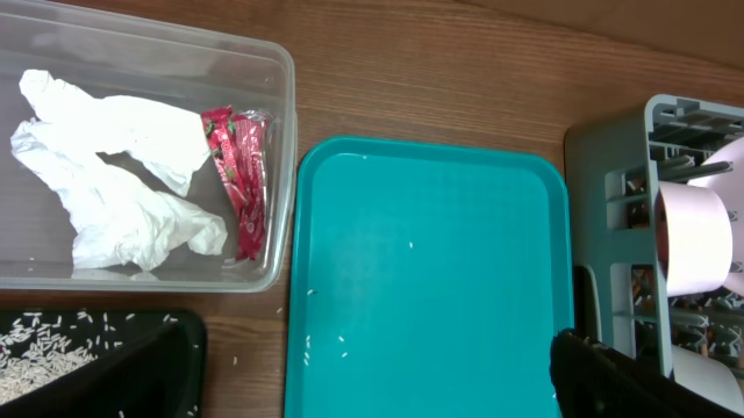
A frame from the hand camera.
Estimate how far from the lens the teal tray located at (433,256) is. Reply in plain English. 39.4 cm, roughly.
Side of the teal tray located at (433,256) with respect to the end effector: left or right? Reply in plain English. Confirmed: right.
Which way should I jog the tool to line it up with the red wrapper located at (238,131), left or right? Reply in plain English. My answer: left.
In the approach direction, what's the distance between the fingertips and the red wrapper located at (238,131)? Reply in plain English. 25.9 cm ahead.
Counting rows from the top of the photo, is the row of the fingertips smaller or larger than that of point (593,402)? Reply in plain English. The row number is smaller for the fingertips.
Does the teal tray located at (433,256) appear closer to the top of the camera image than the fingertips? Yes.
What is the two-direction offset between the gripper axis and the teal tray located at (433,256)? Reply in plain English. Move 6.3 cm right and 14.4 cm down.
